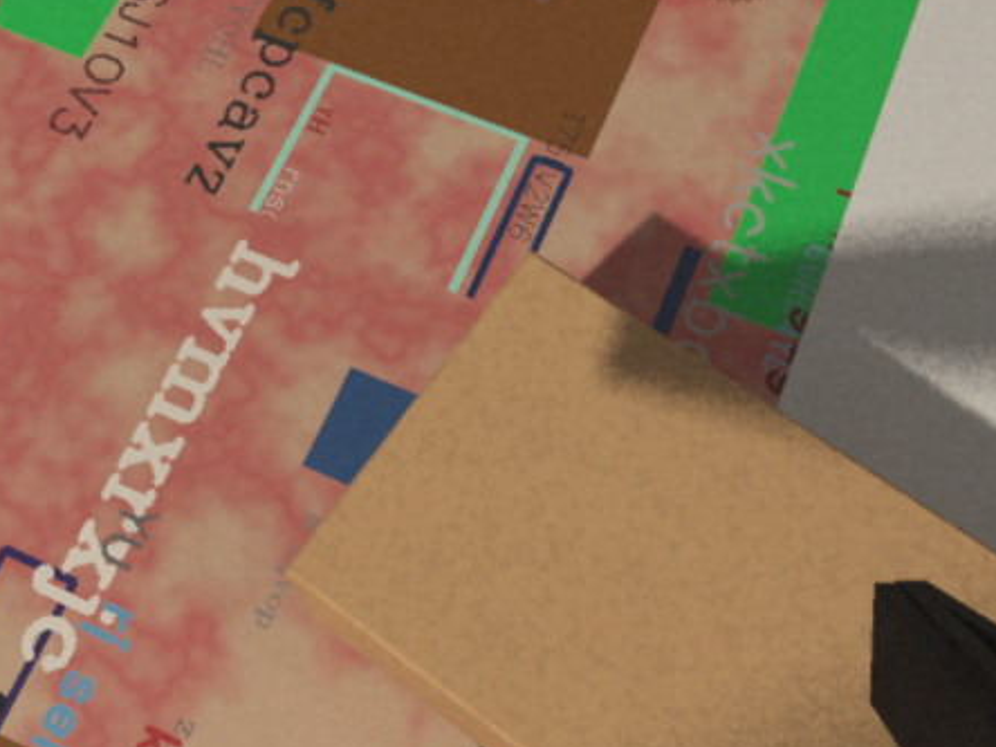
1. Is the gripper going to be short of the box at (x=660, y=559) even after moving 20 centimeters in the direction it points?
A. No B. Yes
A.
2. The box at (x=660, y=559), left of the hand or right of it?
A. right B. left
A.
